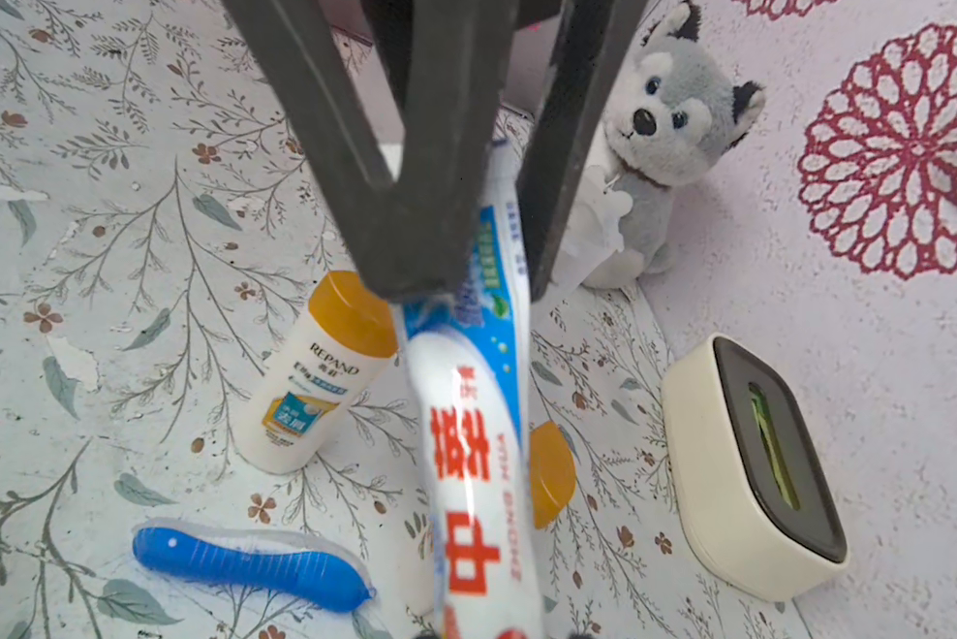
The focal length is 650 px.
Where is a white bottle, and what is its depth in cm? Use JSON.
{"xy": [333, 353], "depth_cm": 27.6}
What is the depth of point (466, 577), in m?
0.084
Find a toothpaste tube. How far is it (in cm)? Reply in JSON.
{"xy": [469, 329], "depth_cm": 9.4}
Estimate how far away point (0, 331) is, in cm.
29.5
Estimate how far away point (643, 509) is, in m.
0.496
